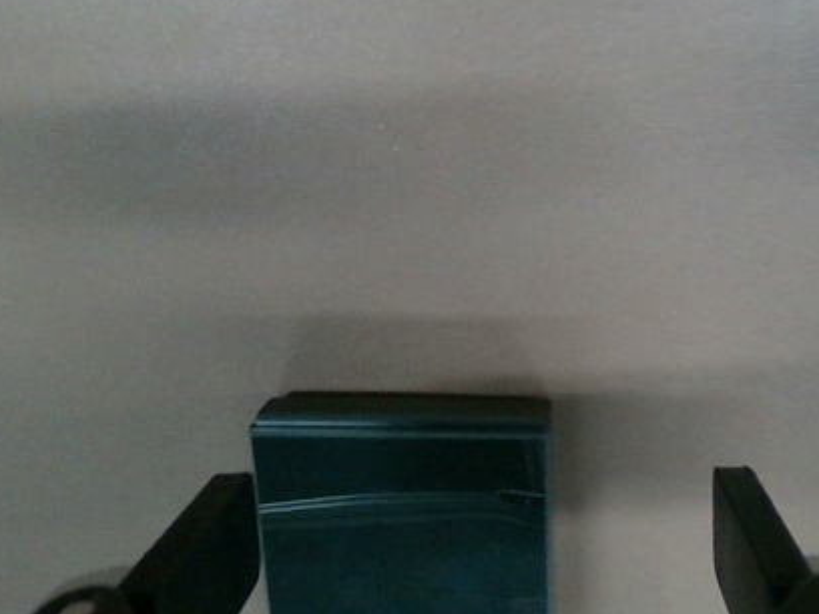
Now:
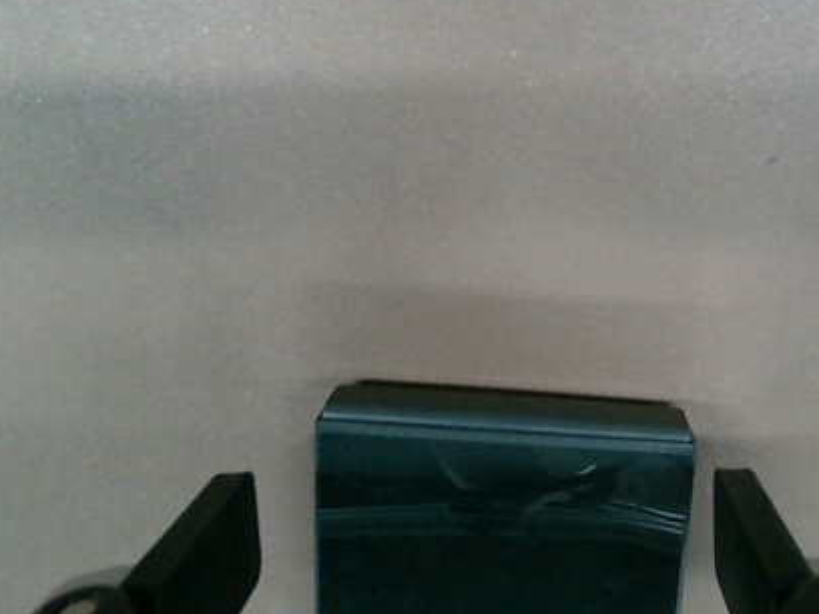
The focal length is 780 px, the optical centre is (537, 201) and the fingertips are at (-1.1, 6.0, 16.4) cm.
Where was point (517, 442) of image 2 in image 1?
[416, 438]
